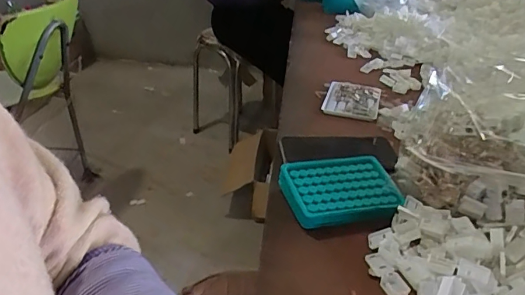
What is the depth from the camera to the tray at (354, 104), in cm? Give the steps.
Opposite edges: (324, 98), (378, 108)
Physical size parallel to the image plane ≈ 10.1 cm
Apparent size = sqrt((378 - 324)^2 + (108 - 98)^2) = 55 px
Focal length ≈ 450 px
Distance = focal length * physical size / apparent size = 450 * 10.1 / 55 = 82.6 cm
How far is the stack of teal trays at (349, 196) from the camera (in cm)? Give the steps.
Opposite edges: (285, 200), (395, 183)
Physical size parallel to the image plane ≈ 13.6 cm
Apparent size = sqrt((395 - 285)^2 + (200 - 183)^2) = 111 px
Distance = focal length * physical size / apparent size = 450 * 13.6 / 111 = 55.1 cm
